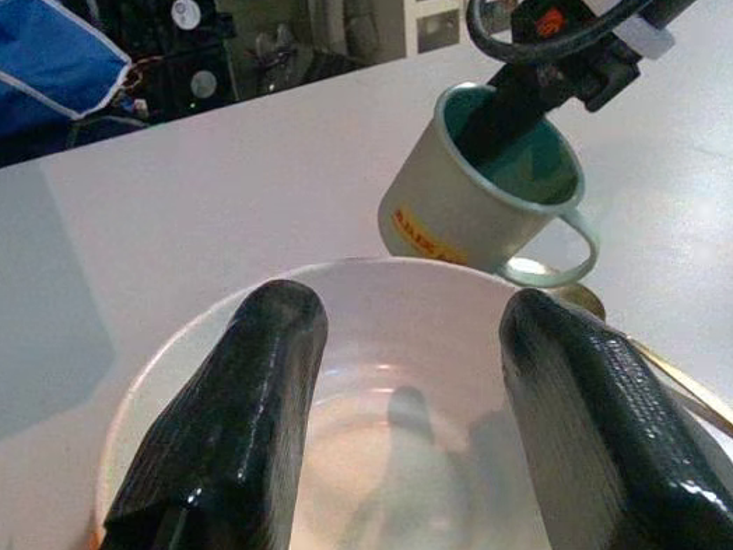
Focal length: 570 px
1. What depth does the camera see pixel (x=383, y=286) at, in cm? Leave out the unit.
22.8
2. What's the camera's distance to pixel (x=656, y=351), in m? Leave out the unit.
0.266
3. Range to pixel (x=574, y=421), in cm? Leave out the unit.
7.1
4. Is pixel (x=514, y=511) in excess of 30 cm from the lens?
No
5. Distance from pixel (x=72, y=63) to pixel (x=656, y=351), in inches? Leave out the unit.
27.3
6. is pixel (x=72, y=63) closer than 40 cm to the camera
No
